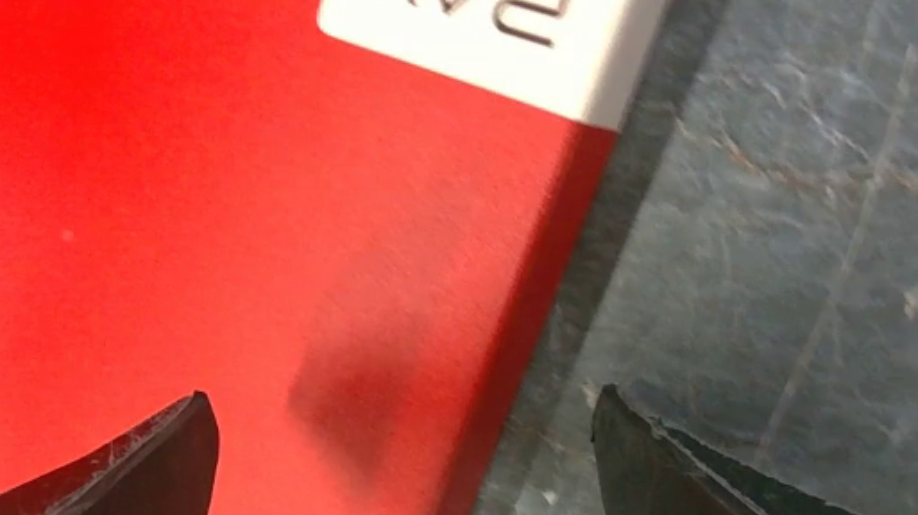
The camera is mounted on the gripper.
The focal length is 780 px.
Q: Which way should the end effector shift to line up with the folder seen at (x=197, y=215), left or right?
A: left
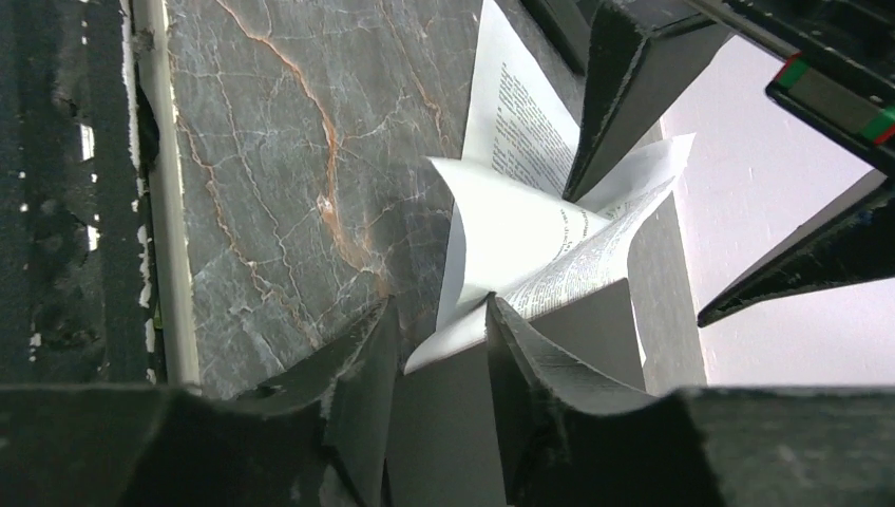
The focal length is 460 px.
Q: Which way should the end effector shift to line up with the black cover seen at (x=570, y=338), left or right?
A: right
